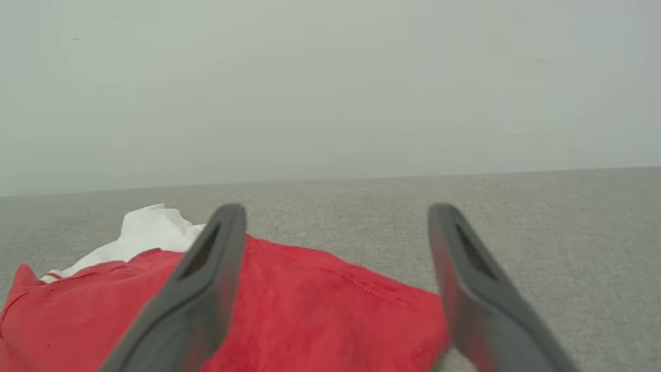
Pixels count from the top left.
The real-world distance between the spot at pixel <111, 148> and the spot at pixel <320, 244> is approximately 54 cm.
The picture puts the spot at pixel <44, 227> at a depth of 46 cm.
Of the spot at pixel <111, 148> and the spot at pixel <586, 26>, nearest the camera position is the spot at pixel <586, 26>.
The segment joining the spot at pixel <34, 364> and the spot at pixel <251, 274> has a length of 12 cm.
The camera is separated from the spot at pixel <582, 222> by 36 cm.
